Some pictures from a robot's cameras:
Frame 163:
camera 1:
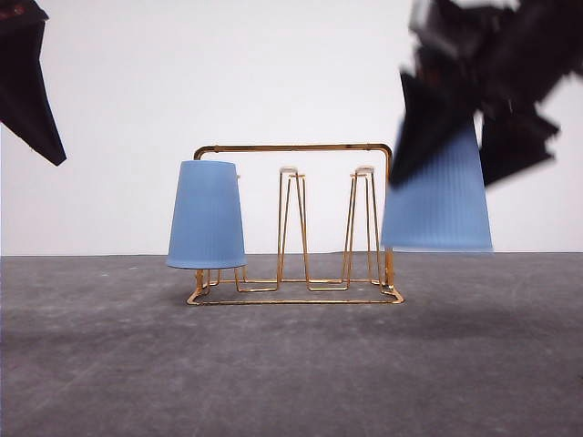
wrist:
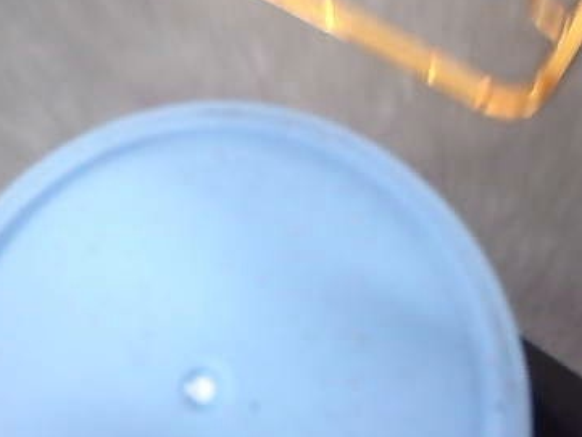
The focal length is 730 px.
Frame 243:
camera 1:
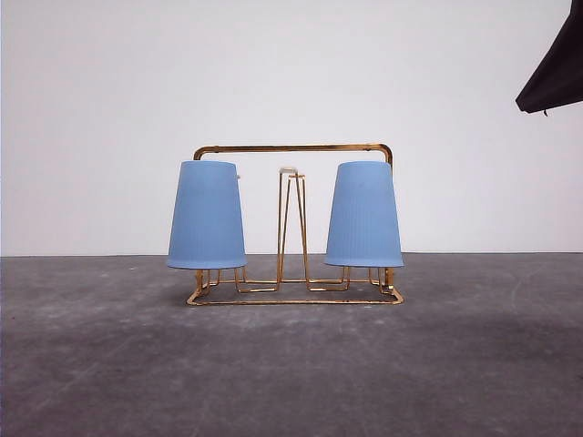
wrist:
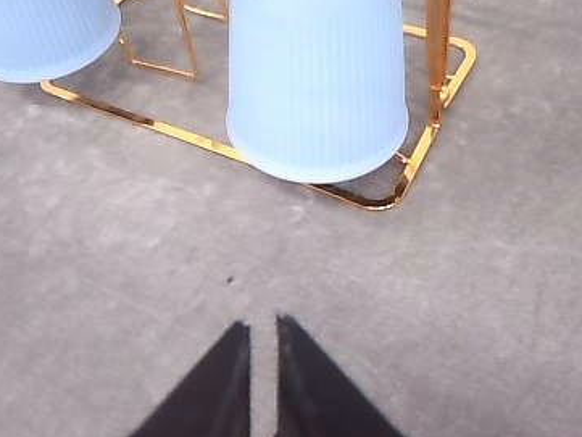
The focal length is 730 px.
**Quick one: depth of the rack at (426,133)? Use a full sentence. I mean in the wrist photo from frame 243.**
The distance between the lens and the rack at (426,133) is 37.0 cm.

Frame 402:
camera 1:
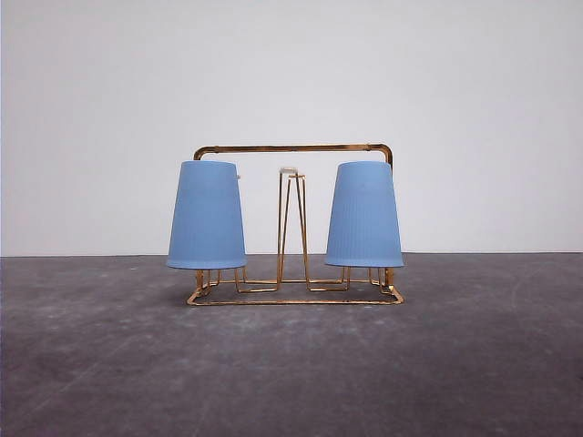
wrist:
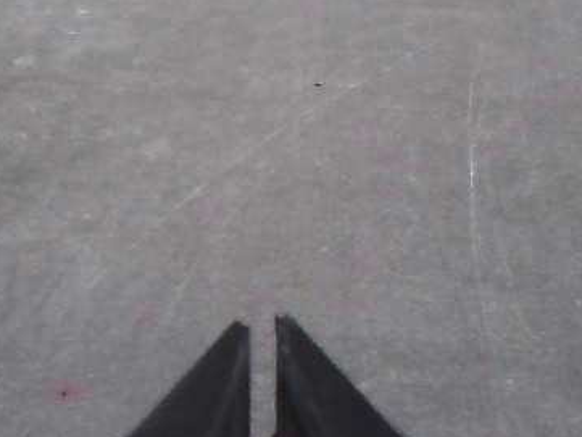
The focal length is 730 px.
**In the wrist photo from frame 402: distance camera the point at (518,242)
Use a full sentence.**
Looking through the camera, the point at (518,242) is about 33.6 cm away.

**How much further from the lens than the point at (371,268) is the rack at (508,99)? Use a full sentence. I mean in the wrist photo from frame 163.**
Depth-wise, the rack at (508,99) exceeds the point at (371,268) by 16.5 cm.

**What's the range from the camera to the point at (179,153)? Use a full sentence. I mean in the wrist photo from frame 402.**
Judging by eye, the point at (179,153) is 37.7 cm from the camera.

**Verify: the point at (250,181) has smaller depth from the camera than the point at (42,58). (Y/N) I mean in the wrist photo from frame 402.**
Y

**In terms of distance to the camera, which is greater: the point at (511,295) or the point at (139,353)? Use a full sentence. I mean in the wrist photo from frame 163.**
Between the point at (511,295) and the point at (139,353), the more distant from the lens is the point at (511,295).

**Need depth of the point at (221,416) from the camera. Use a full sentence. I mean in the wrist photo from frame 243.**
Measured from the camera, the point at (221,416) is 9.2 cm away.

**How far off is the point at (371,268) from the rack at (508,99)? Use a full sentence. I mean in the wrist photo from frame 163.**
Going straight from the rack at (508,99) to the point at (371,268) covers 18.2 cm.

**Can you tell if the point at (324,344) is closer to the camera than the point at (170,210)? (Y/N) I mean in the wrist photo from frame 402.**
Y

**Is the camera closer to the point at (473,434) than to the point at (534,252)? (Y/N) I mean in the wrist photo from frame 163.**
Y

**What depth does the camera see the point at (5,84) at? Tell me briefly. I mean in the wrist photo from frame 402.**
The point at (5,84) sits 42.5 cm from the camera.

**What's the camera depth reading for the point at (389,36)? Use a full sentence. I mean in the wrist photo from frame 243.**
Relative to the camera, the point at (389,36) sits at a depth of 28.1 cm.

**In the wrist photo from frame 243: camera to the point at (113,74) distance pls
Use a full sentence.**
The range from the camera to the point at (113,74) is 42.7 cm.

